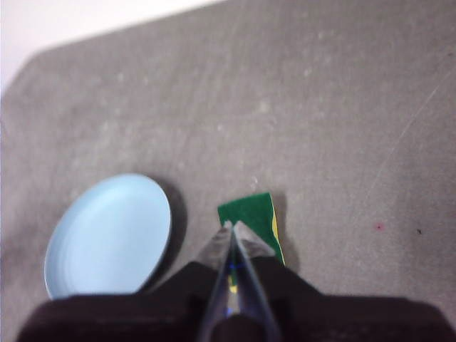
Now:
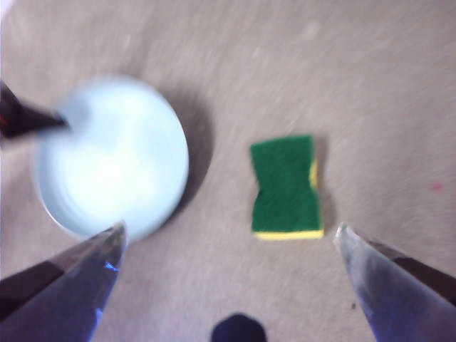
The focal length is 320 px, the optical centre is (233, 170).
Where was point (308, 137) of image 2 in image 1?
[268, 194]
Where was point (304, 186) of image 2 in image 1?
[268, 237]
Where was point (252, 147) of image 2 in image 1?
[220, 207]
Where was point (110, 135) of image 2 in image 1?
[89, 210]
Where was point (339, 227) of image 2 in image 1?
[303, 272]
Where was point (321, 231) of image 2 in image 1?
hidden
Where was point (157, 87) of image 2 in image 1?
[134, 164]
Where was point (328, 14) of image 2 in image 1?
[275, 94]
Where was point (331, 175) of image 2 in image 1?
[291, 226]
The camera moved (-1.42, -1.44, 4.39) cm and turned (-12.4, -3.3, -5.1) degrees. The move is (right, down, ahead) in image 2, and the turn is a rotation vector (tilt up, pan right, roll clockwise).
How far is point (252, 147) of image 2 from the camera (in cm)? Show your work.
In image 1: (220, 207)
Lens distortion: small
With the camera's turn undone = (220, 207) rotated by (12.4, 3.3, 5.1) degrees = (238, 137)
Disparity in x = 238 − 252 = -14 px
Pixels from centre = 238 − 233 = 5 px
Depth = (focal length × move right − pixels from centre × move ahead) / disparity = (320 × (-1.42) − 5 × 4.39) / (-14) = (-454.4 − 21.95) / (-14) = -476.35 / (-14) = 34.0 cm
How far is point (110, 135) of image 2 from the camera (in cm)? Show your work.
In image 1: (89, 210)
Lens distortion: small
With the camera's turn undone = (89, 210) rotated by (12.4, 3.3, 5.1) degrees = (111, 129)
Disparity in y = 129 − 135 = -6 px, too small to triangulate
Depth ≈ 44.4 cm
